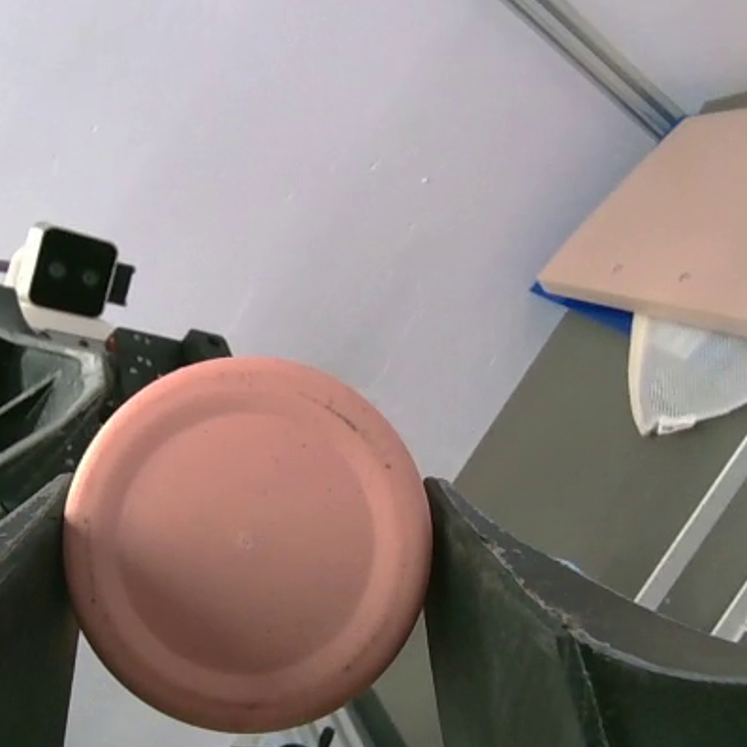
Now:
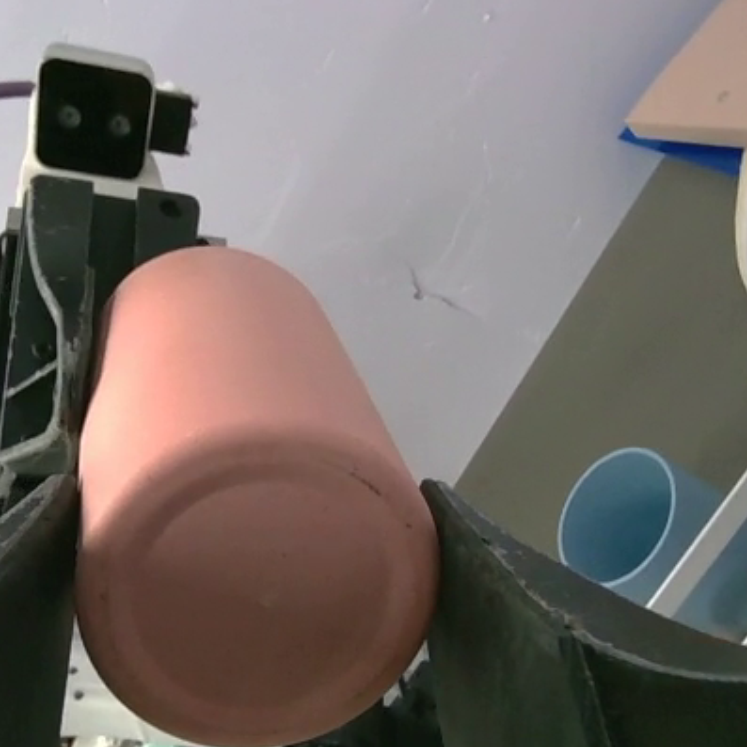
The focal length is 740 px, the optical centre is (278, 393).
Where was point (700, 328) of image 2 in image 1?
[601, 460]
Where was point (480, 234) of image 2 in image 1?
[411, 363]
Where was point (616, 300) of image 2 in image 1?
[528, 430]
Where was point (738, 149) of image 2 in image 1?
[629, 312]
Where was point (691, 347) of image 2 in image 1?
[594, 475]
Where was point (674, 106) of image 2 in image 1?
[578, 271]
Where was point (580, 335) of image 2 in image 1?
[497, 460]
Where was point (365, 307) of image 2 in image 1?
hidden
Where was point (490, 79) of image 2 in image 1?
[425, 232]
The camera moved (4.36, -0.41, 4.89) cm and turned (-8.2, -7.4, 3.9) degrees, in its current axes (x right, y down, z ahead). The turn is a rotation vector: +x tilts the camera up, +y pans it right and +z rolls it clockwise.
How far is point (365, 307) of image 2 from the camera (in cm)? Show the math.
Match in image 1: hidden, so can't triangulate
Depth ≈ 77.2 cm
